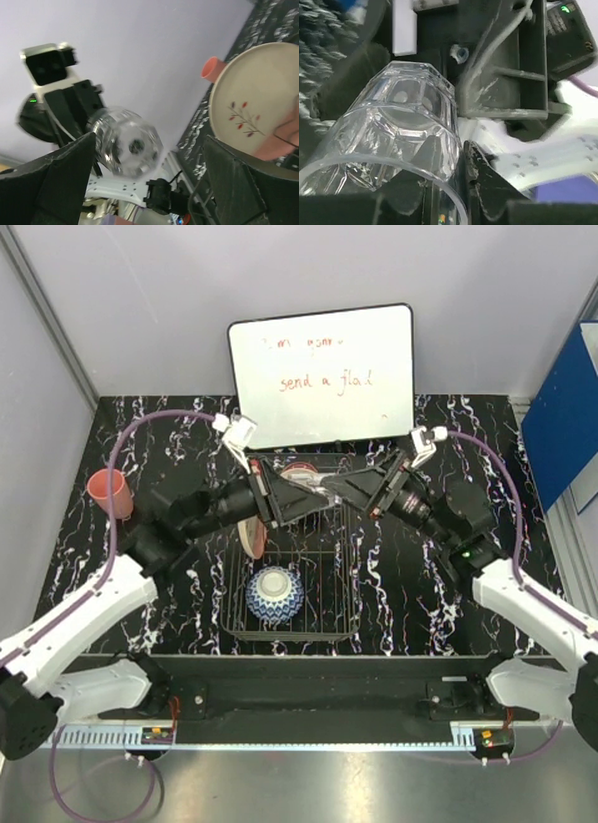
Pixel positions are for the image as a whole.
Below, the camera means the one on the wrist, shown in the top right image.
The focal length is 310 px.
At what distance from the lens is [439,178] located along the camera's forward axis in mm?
105

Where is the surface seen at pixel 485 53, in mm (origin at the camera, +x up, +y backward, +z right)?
(29, -151, 18)

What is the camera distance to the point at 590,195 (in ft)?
3.291

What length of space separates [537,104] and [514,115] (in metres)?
0.024

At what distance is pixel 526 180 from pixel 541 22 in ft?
1.236

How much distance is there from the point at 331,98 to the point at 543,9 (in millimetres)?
140

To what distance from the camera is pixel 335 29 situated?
0.637 meters

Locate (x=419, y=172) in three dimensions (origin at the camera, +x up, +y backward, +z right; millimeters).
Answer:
(-19, -99, -9)

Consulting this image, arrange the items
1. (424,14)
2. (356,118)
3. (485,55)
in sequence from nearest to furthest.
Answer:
(356,118)
(485,55)
(424,14)

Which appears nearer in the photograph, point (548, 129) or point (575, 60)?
point (575, 60)

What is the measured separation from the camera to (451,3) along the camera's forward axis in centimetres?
23.0

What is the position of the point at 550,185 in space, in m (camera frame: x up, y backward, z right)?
(-0.226, -0.936, 0.314)

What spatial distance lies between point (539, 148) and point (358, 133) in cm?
46.0

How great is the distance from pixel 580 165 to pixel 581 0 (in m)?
0.366

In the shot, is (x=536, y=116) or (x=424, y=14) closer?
(x=536, y=116)

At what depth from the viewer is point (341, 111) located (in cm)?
19.3

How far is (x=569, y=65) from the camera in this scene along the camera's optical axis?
0.267 m

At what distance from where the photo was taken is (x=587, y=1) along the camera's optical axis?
63.5 cm

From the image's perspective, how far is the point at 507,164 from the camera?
533mm

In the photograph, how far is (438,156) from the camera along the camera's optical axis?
0.114 meters

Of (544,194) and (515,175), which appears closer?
(515,175)

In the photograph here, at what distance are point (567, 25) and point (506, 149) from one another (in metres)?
0.677

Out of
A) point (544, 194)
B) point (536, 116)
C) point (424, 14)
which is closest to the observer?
point (536, 116)
